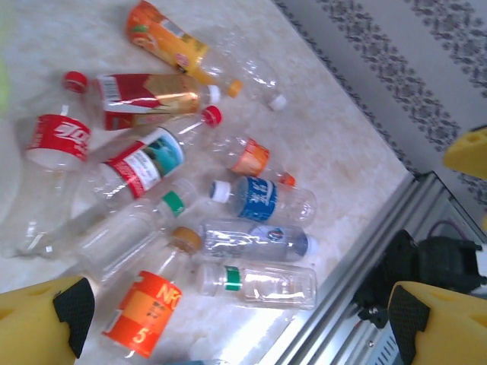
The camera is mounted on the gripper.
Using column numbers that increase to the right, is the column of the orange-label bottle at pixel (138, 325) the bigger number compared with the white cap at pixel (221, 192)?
no
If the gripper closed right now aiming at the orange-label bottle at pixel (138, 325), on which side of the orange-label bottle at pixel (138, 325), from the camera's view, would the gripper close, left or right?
right
